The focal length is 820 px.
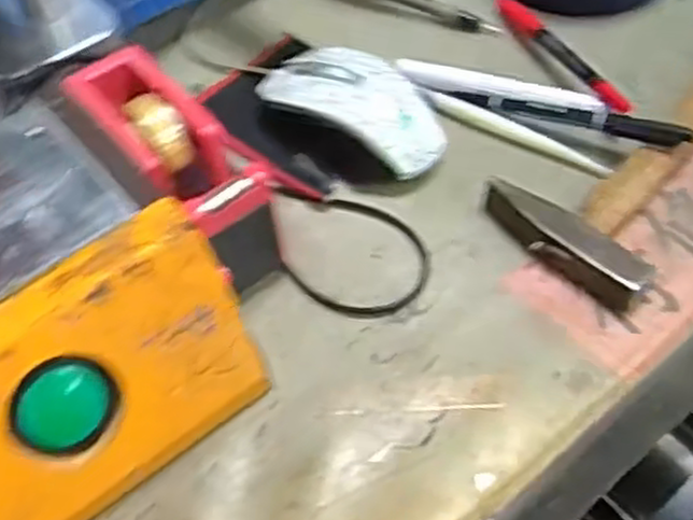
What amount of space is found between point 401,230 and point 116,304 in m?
0.173

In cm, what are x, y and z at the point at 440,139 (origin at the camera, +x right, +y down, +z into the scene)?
(5.2, -6.8, 46.5)

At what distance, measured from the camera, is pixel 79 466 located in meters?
0.346

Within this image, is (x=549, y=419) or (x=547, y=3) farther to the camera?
(x=547, y=3)

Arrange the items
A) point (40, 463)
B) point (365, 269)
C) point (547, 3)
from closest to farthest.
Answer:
point (40, 463), point (365, 269), point (547, 3)

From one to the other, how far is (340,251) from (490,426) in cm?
12.2

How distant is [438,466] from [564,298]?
11.4cm

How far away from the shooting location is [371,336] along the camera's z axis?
416 mm

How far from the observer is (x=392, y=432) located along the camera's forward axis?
380mm

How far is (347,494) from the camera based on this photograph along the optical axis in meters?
0.363

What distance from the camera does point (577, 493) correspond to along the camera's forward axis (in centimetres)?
38.1

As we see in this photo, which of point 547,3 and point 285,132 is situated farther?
point 547,3

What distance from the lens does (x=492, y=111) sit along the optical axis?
49.6 cm

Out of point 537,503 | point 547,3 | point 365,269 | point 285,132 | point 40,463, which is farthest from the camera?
point 547,3

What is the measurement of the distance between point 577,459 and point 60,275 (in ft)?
0.797

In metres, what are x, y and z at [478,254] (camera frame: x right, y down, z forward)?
(0.070, -0.003, 0.442)

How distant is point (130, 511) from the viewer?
359mm

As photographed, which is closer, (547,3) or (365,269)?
(365,269)

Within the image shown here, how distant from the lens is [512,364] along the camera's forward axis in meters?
0.405

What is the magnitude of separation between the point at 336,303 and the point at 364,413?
0.209 ft

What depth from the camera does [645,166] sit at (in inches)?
17.83

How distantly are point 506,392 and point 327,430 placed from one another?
87mm

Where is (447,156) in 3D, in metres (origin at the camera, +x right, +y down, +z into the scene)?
(0.057, -0.059, 0.475)
